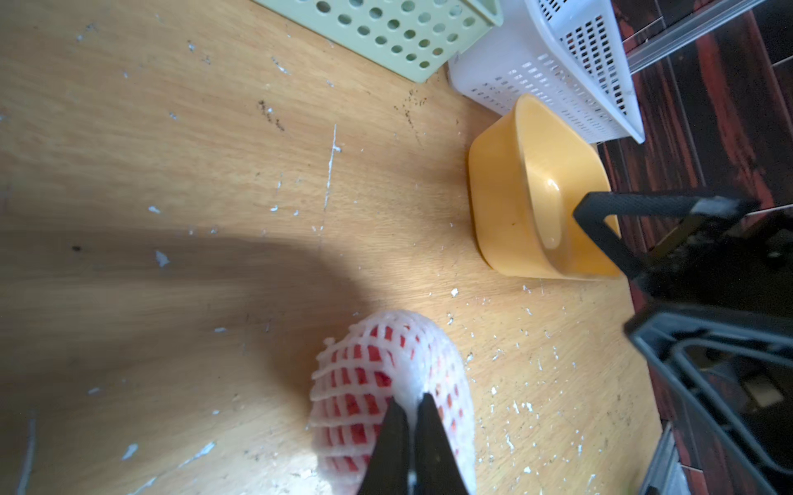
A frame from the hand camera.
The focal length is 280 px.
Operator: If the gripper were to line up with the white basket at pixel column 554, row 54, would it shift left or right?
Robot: Going by the photo, right.
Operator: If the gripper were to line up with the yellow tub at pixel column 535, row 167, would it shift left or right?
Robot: Going by the photo, right.
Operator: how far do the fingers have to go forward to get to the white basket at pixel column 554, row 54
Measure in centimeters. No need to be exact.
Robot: It's 19cm.
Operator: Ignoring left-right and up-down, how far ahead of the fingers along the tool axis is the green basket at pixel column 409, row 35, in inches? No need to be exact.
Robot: Roughly 7in.
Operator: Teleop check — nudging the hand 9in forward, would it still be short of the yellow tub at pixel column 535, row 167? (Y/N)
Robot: Y.
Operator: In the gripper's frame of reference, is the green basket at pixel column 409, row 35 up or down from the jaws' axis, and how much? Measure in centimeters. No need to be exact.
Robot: Go 13cm up.
